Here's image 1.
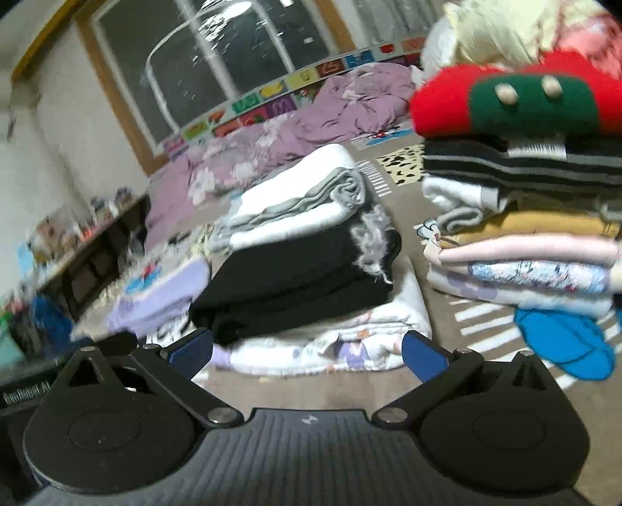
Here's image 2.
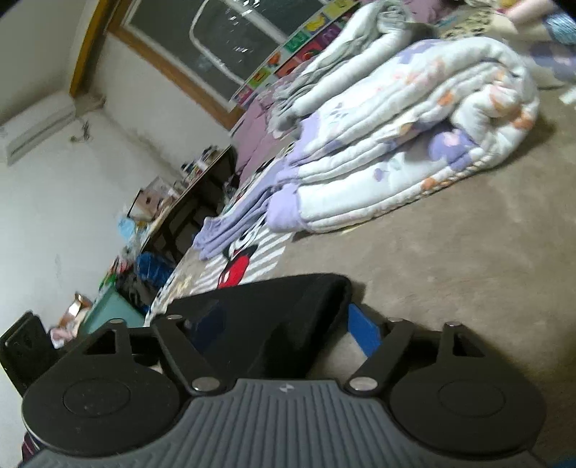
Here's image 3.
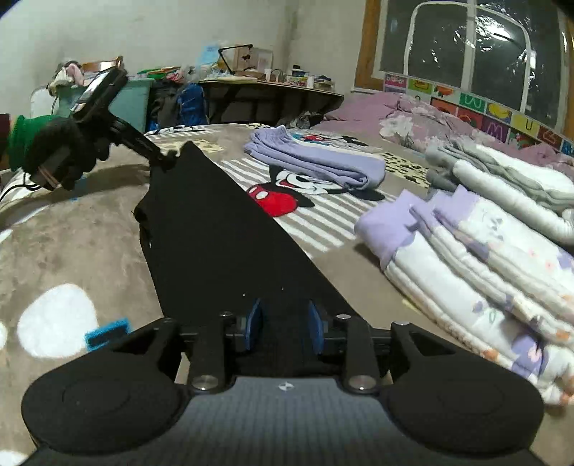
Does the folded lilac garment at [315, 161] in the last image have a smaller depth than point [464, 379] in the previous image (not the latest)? No
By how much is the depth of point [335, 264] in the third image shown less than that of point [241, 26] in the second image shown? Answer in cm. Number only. 101
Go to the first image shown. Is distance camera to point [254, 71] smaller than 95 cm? No
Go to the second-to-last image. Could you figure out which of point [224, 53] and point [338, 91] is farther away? point [224, 53]
